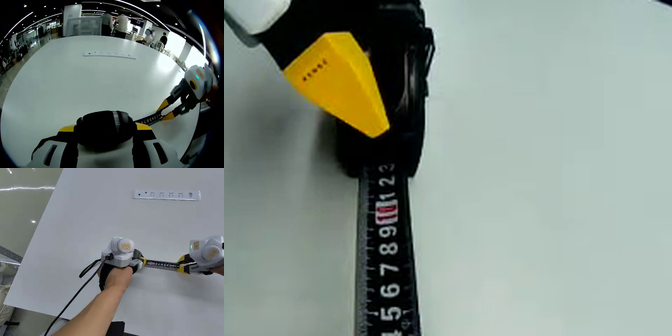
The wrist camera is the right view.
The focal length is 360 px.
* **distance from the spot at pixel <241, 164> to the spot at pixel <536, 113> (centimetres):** 20
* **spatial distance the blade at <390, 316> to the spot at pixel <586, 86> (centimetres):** 25
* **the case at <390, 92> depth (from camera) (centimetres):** 16
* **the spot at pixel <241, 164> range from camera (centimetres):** 20
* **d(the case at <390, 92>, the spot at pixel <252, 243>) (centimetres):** 10
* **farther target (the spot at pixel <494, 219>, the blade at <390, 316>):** spot at pixel <494, 219>
